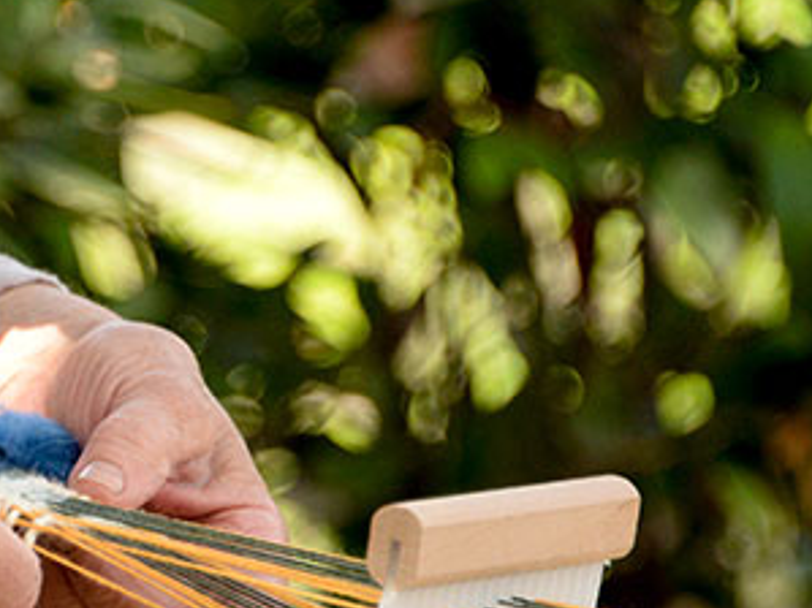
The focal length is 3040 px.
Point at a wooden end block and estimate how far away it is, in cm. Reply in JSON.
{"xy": [503, 530], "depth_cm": 76.6}
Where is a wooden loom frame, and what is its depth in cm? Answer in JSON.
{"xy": [435, 563], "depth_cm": 75.3}
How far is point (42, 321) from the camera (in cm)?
97.9
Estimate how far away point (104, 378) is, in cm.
93.8
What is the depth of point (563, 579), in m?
0.800
